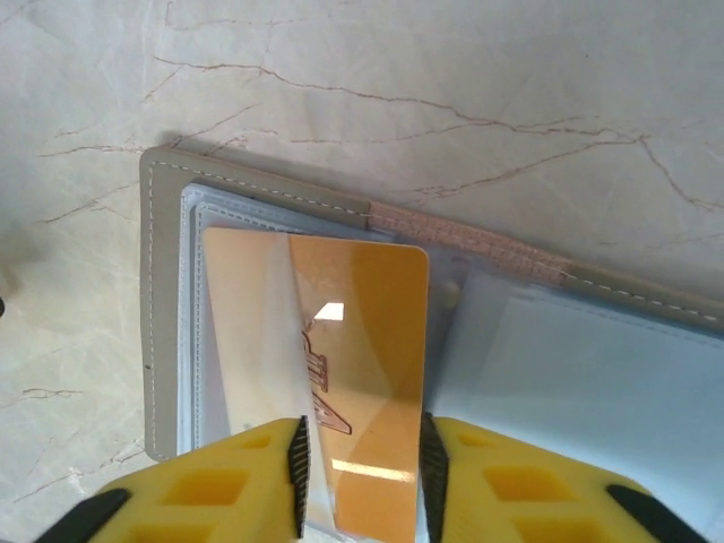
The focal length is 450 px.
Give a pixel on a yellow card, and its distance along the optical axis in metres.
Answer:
(367,339), 0.101 metres

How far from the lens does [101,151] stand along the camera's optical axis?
0.388 feet

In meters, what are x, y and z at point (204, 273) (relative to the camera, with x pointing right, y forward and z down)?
(-0.042, 0.123, 0.000)

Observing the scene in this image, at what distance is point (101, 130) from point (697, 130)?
134mm

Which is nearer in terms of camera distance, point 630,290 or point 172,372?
point 630,290

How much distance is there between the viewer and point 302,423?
0.089m

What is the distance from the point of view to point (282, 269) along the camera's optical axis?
104 mm

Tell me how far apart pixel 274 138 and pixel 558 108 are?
6.0cm

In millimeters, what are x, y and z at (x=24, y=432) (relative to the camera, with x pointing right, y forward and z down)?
(-137, 181, 66)

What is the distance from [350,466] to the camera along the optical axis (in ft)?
0.378

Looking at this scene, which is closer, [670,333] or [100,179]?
[670,333]

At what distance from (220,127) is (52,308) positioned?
0.093m

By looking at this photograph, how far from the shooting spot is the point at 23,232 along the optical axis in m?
0.138

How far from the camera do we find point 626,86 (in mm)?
79

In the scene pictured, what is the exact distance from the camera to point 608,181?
0.280 feet

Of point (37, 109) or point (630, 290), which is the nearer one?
point (630, 290)

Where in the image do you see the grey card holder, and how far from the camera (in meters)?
(164,295), 0.130 meters

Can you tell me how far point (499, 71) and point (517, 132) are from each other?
0.012 m

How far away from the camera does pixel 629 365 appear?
0.319 feet
